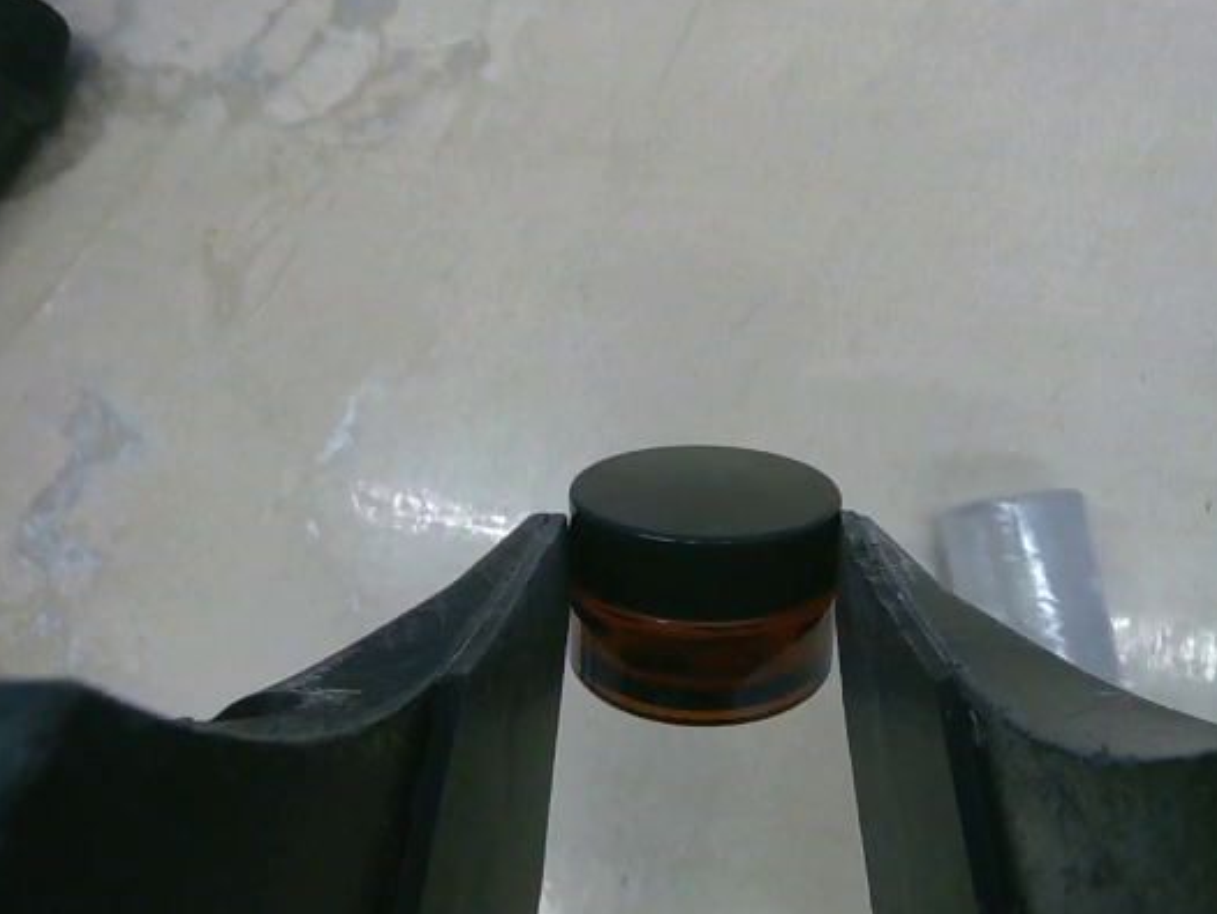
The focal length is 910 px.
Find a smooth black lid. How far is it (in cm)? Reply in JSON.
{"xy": [686, 531], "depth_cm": 13.0}
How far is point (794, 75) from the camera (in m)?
0.283
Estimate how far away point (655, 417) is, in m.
0.266
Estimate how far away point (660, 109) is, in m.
0.286
